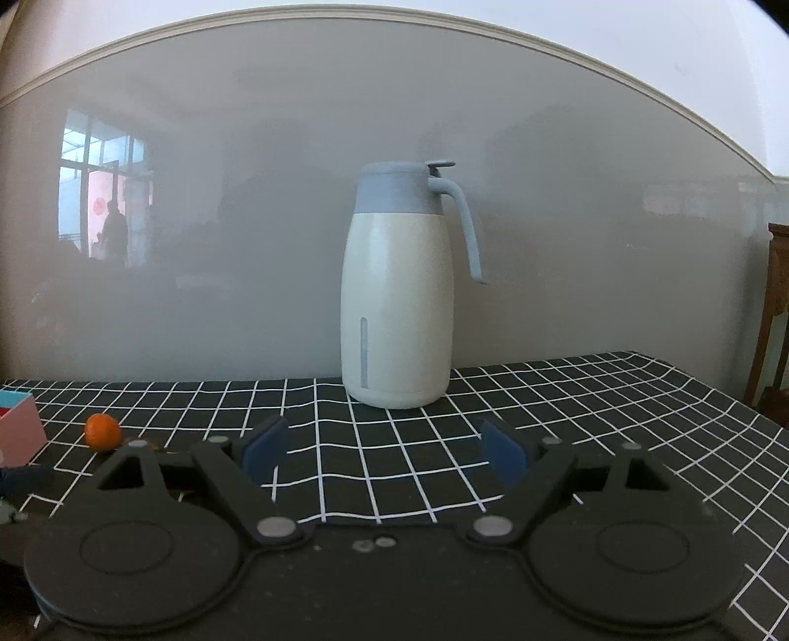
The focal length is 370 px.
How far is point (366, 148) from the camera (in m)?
0.44
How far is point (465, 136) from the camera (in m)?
0.46
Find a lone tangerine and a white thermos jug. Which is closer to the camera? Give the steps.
Lone tangerine: pixel (102, 433), depth ≈ 26.0 cm
White thermos jug: pixel (400, 306), depth ≈ 36.8 cm
Depths: 26.0 < 36.8
Closer: lone tangerine
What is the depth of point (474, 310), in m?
0.52
